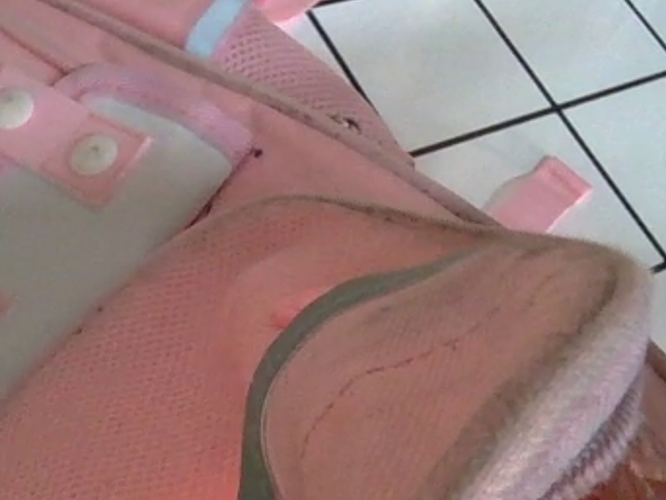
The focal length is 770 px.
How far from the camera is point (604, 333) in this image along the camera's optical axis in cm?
7.4

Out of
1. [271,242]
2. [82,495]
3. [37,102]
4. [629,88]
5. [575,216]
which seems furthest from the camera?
[629,88]

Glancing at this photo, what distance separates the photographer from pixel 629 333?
7.5cm

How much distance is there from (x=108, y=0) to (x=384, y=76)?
0.151m

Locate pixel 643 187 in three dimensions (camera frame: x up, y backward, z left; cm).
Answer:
(3.2, -40.1, -16.0)

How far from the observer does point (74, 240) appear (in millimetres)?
233

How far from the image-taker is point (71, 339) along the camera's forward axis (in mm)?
207

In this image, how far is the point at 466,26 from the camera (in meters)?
0.429

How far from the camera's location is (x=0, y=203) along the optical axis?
0.240 meters

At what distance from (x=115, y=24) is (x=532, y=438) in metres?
0.251

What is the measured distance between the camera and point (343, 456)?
8.4 centimetres

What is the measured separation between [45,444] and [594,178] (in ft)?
1.001

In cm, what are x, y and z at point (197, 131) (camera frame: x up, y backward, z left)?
(3.9, -26.1, 4.5)

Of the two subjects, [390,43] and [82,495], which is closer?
[82,495]

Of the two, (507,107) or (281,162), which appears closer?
(281,162)

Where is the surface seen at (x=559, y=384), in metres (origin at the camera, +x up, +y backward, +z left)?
(-0.012, -0.071, -0.021)

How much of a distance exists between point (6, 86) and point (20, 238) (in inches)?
2.28

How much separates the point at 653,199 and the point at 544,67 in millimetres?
93

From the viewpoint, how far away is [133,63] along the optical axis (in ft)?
0.895

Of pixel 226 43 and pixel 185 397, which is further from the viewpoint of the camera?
pixel 226 43

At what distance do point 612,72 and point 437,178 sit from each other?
143 millimetres

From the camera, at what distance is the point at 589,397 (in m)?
0.071

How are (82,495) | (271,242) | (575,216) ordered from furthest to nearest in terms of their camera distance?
(575,216)
(271,242)
(82,495)
